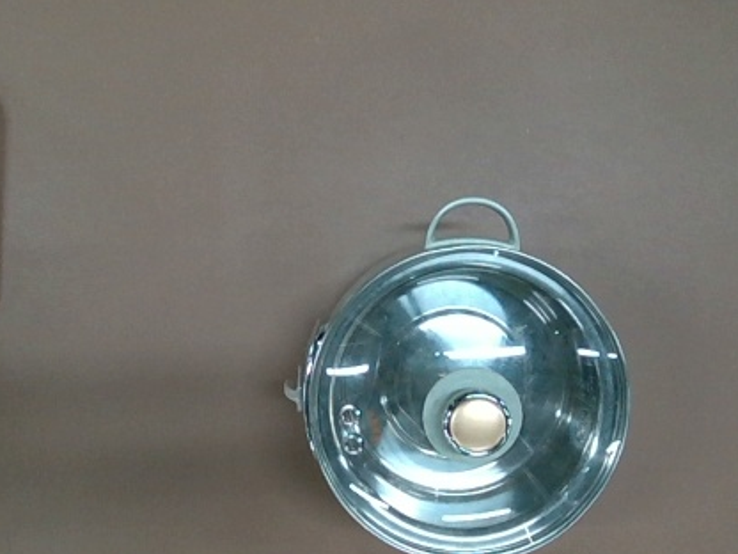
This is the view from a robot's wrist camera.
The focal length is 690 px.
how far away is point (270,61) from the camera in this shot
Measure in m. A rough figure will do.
About 0.64 metres from the camera.

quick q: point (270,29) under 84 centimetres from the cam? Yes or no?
yes

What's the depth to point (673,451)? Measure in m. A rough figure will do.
I'd say 0.64 metres.

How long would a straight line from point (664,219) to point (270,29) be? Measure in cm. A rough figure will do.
Around 40 centimetres, point to point.

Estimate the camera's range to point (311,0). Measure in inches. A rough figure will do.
Somewhere near 25 inches.

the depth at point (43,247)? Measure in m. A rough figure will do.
0.65 metres or so.

